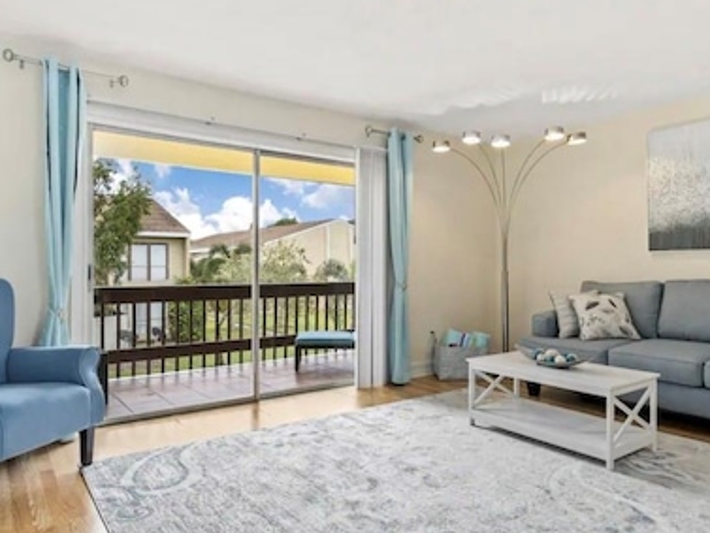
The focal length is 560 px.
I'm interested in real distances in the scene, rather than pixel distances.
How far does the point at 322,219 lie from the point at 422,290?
3.80ft

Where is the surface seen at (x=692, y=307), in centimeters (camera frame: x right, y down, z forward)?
(240, 29, 394)

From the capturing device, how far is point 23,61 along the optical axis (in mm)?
3259

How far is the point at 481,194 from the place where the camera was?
5.64 meters

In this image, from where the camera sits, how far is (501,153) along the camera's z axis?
5.65 meters

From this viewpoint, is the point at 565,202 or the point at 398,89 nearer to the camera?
the point at 398,89

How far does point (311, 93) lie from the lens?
4.13 metres

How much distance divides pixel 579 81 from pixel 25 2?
3333mm

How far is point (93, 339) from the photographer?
366 cm

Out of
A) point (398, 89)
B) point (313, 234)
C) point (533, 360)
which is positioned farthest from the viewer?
point (313, 234)

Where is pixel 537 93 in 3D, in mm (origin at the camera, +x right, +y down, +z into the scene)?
(1339, -1273, 4023)

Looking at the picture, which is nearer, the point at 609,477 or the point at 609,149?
the point at 609,477

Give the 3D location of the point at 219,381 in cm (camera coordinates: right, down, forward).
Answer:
(-112, 94, 464)

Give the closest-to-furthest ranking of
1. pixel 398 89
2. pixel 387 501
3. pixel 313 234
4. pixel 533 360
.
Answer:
1. pixel 387 501
2. pixel 533 360
3. pixel 398 89
4. pixel 313 234

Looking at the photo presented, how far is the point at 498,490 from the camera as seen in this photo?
2567 millimetres

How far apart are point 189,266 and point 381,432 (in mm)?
1947

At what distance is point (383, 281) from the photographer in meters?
4.87

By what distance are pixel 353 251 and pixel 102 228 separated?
2.13 meters

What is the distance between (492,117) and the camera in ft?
15.5

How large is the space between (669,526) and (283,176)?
348 centimetres

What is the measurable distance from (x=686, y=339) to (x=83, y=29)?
4.35m

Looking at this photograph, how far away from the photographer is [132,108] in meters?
3.64
